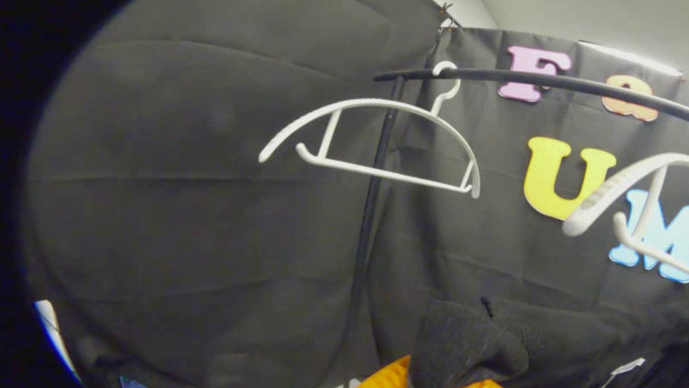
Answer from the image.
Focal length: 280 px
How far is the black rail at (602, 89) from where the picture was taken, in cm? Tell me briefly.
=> In camera coordinates, the black rail at (602, 89) has a depth of 17.4cm.
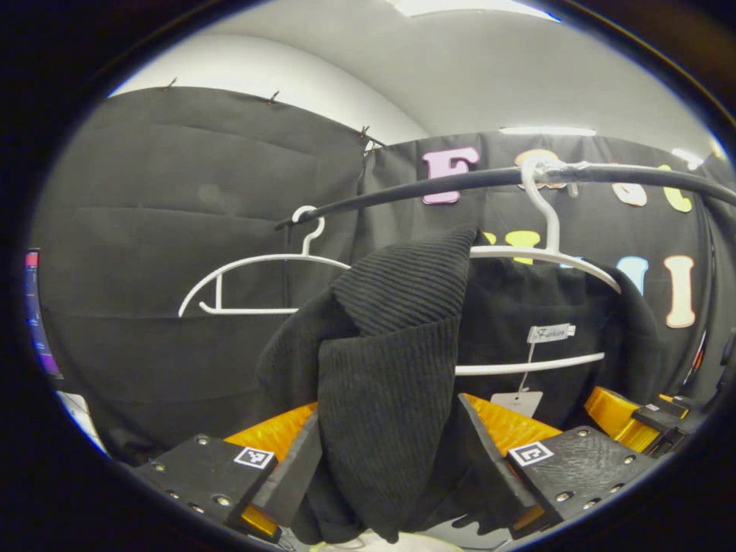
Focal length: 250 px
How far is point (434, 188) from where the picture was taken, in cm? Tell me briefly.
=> In camera coordinates, point (434, 188) has a depth of 23.4cm.
